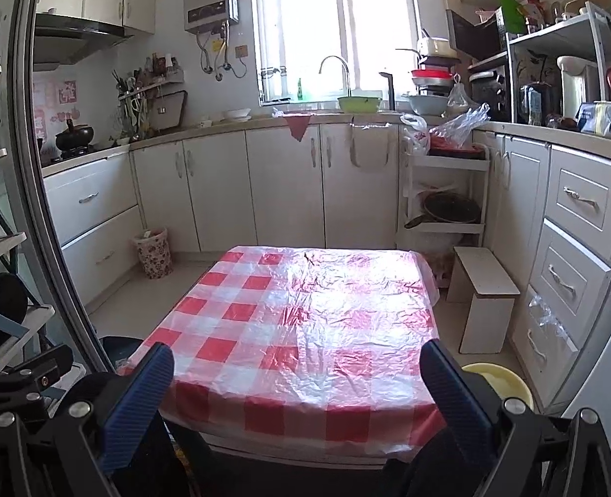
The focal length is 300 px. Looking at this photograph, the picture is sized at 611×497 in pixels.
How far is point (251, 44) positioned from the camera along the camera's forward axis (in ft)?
5.51

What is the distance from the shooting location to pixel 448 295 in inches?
48.62

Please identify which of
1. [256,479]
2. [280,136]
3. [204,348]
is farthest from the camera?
[280,136]

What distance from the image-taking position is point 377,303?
22.20 inches

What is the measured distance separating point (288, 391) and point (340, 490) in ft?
1.45

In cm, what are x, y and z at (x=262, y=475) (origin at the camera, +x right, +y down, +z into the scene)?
(-10.6, 57.1, 60.7)

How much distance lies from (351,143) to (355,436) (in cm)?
119.7

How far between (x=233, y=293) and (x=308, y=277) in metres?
0.17

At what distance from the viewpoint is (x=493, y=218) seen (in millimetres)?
1088

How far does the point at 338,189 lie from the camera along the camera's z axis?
145.7 cm

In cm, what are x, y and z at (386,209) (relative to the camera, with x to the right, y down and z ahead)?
(39.7, -19.2, 145.5)

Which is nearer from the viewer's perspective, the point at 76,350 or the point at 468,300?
the point at 76,350

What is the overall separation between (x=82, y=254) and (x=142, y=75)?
4.670 ft

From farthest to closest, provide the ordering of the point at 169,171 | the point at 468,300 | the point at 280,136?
the point at 169,171, the point at 280,136, the point at 468,300

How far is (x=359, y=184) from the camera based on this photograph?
1428 millimetres

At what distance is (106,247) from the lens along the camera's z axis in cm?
138.4

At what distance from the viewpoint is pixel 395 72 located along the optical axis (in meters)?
1.63

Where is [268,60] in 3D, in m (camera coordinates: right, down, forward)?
(-0.244, -1.286, 1.782)

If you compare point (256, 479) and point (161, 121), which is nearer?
point (256, 479)

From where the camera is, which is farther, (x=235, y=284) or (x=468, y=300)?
(x=468, y=300)

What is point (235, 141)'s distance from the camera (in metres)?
1.44

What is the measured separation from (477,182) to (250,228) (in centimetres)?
117.9

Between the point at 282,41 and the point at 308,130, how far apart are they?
3.064ft
